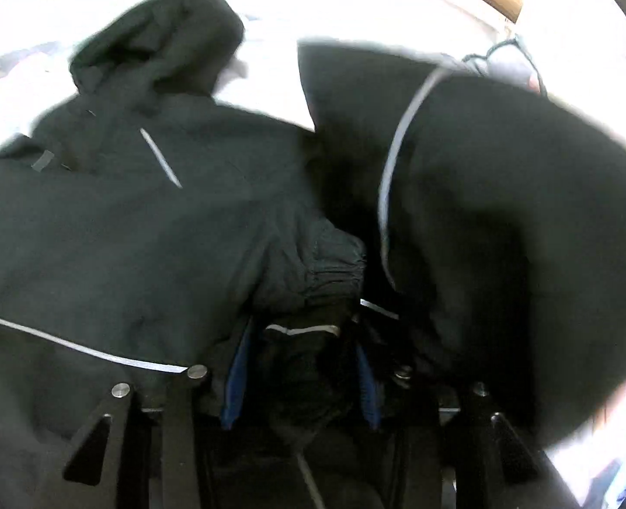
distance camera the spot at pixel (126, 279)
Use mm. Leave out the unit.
117

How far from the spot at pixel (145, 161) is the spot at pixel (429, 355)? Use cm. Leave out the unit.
20.5

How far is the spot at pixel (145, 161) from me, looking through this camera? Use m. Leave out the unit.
0.150

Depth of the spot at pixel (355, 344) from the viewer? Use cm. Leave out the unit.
10.2

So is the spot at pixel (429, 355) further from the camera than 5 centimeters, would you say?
yes

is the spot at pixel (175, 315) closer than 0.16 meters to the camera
yes

